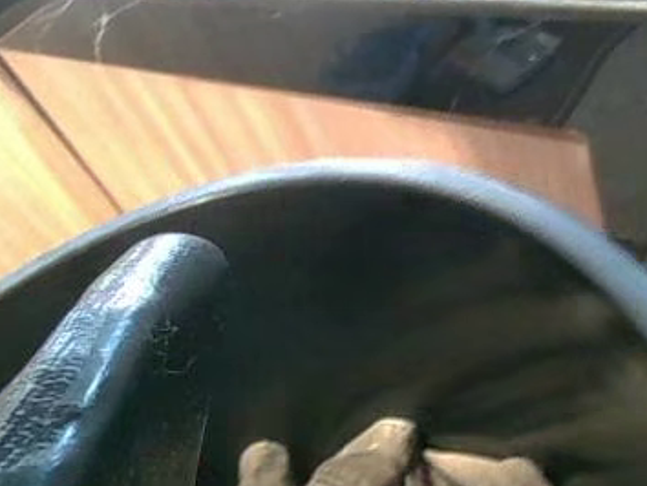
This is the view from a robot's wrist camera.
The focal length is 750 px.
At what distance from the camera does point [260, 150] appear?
Looking through the camera, point [260, 150] is about 32.3 inches away.
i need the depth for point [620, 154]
The picture puts point [620, 154] at a depth of 17.9 inches.
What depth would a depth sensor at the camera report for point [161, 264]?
Measured from the camera, point [161, 264] is 3.6 inches away.
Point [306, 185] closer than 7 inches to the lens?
no
